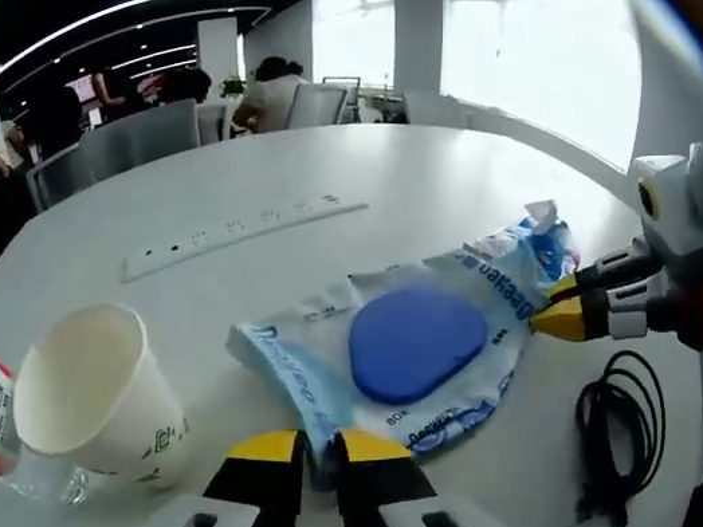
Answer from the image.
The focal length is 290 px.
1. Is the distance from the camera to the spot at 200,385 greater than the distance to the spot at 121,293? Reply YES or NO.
NO
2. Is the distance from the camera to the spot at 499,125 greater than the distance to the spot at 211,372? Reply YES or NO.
YES
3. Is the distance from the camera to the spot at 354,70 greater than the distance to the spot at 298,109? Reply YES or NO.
YES
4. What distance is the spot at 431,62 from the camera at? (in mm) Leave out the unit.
2130
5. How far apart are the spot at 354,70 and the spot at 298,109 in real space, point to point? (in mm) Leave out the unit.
2224
